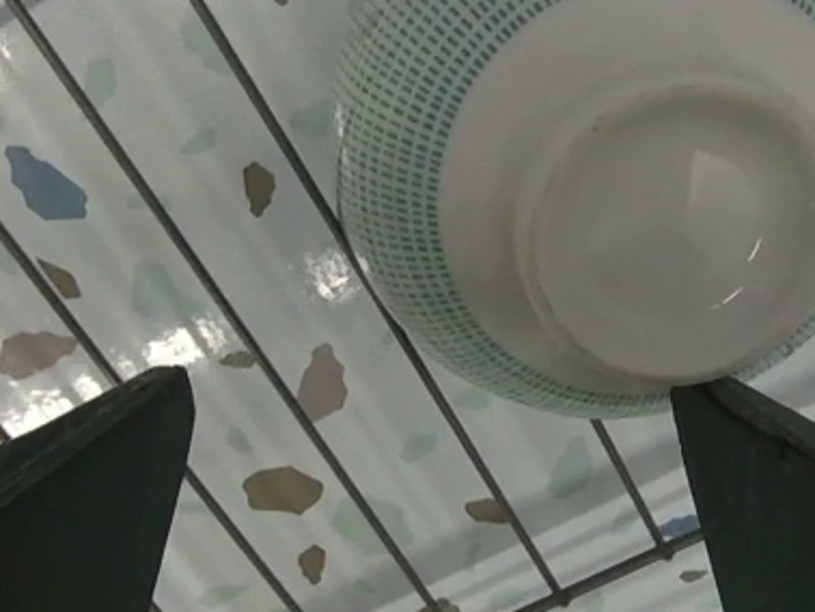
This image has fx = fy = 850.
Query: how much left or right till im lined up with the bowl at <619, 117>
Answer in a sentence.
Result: The lateral shift required before the jaws line up with the bowl at <619, 117> is 2.5 cm to the right.
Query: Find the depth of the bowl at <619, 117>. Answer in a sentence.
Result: The range from the camera to the bowl at <619, 117> is 11.2 cm.
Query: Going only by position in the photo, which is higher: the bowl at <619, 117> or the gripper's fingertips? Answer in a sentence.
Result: The bowl at <619, 117> is higher in the photo.
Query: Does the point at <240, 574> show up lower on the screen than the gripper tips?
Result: Yes.
